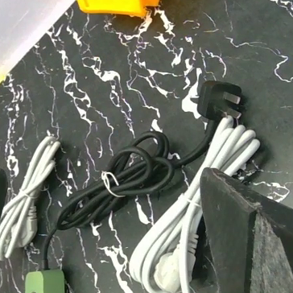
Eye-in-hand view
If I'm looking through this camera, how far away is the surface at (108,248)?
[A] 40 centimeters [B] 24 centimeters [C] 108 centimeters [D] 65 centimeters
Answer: [A] 40 centimeters
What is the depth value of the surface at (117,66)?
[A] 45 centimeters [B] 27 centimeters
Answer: [A] 45 centimeters
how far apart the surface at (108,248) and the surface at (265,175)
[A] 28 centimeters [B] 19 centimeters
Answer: [B] 19 centimeters
